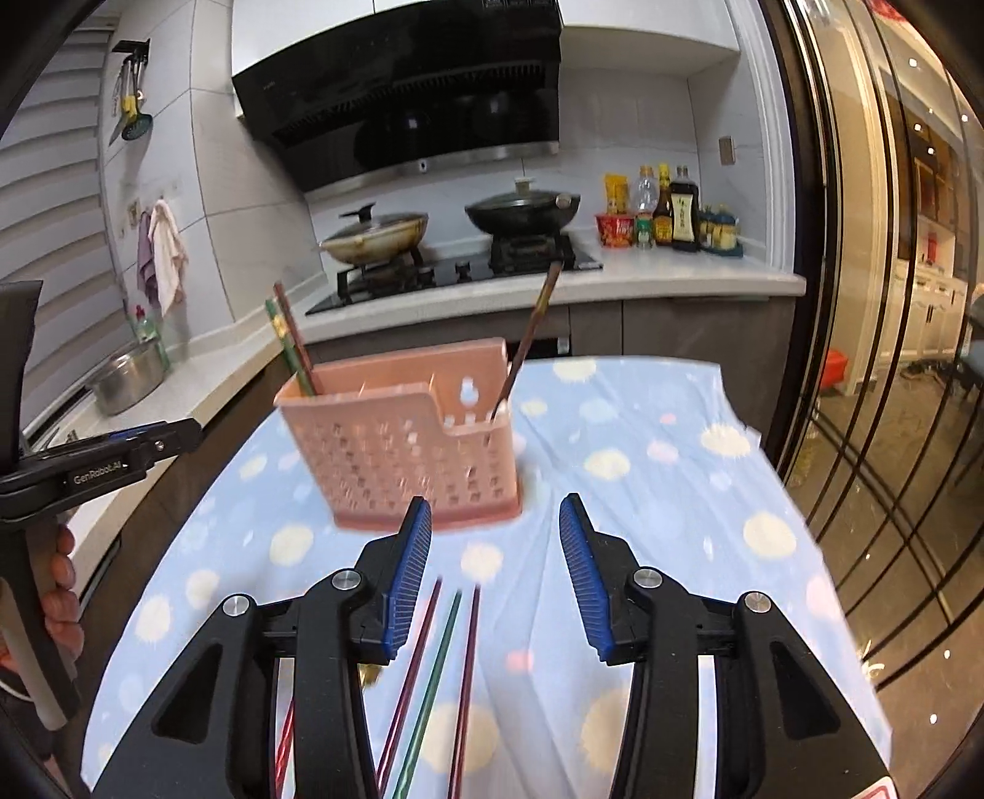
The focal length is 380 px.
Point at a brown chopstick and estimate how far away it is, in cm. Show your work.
Position in the image: (538, 314)
Opposite edges: (502, 402), (559, 262)
Size in pixels = √((559 - 502)² + (402 - 262)²) = 151 px
True size ≈ 12.0 cm
Depth = focal length × true size / size in pixels = 380 × 12.0 / 151 = 30.2 cm
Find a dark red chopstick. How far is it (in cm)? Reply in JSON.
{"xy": [466, 692], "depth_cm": 20.3}
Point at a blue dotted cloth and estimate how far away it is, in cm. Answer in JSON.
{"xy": [664, 467], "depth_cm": 35.9}
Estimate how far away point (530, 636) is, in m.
0.236
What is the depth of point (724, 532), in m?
0.277
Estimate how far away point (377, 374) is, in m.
0.320
